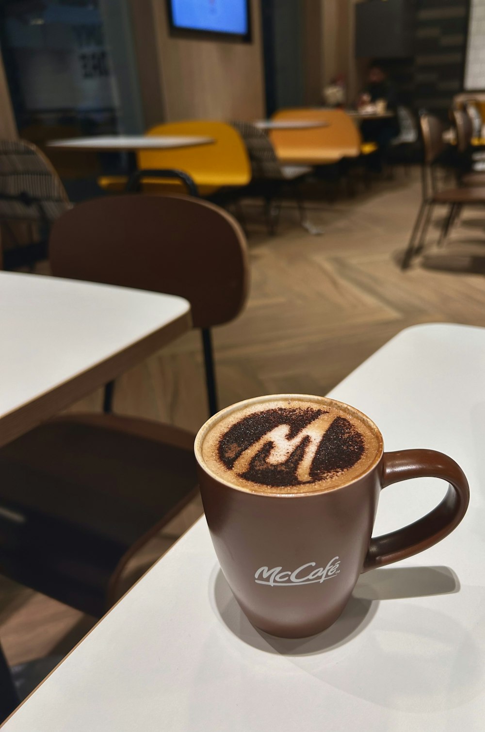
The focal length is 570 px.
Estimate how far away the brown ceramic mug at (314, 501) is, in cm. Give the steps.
Endpoints: (201, 501), (469, 501)
Physical span ~ 13.5 cm
Span in pixels = 469 - 201 = 268 px
Distance from the camera = focal length * physical span / span in pixels = 570 * 13.5 / 268 = 28.7 cm
